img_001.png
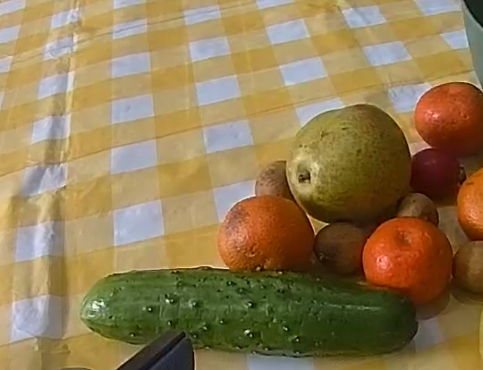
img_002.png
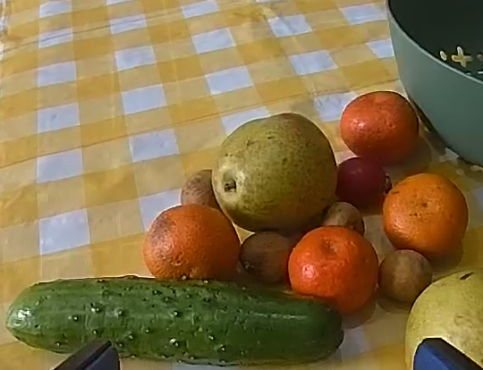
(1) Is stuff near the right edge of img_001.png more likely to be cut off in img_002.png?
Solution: No
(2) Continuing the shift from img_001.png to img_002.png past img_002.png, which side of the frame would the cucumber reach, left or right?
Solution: Left
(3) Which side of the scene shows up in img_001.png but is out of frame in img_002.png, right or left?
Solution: Left
